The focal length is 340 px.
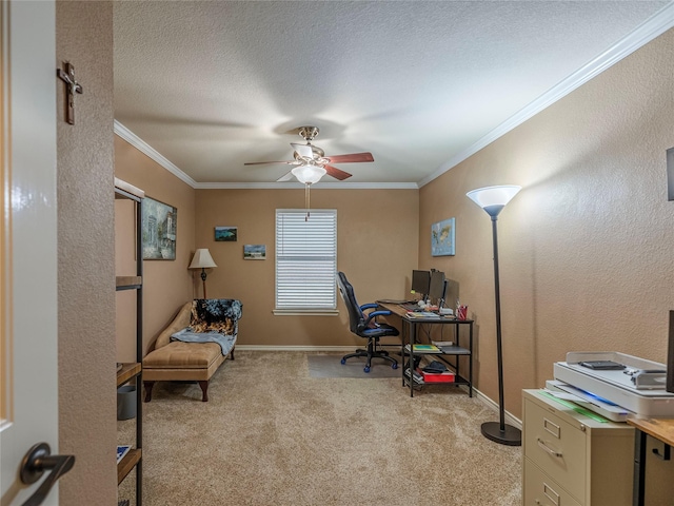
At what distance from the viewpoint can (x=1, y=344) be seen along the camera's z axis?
535 mm

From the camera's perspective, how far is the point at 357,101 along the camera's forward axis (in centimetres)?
246

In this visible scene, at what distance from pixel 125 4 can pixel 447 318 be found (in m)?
3.28

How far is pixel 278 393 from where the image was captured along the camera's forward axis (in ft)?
11.0

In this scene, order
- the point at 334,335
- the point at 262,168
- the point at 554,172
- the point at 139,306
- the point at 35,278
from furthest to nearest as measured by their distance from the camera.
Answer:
the point at 334,335 → the point at 262,168 → the point at 554,172 → the point at 139,306 → the point at 35,278

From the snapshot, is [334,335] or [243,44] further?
[334,335]

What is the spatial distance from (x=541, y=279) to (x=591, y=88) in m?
1.24

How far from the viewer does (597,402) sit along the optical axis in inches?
56.5

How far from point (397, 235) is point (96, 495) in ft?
14.7

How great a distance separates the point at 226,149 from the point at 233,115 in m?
0.88

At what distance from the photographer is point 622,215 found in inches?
70.9

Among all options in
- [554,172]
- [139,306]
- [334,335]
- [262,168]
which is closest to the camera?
[139,306]

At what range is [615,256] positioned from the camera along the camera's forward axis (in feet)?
6.06

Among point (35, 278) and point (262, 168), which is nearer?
point (35, 278)

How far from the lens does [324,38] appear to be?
179 cm

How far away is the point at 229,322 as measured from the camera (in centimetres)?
427

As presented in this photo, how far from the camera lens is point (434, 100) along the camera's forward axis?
8.02 ft

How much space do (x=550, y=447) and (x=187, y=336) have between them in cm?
343

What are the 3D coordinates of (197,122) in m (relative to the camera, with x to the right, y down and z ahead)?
(-1.15, -1.08, 2.82)

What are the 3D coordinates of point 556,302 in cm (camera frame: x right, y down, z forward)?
(147, 33, 229)

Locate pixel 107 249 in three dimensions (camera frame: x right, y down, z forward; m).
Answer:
(-0.73, -0.01, 1.09)

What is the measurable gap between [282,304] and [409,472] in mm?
3255

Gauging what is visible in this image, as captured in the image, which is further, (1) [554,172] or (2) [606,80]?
(1) [554,172]
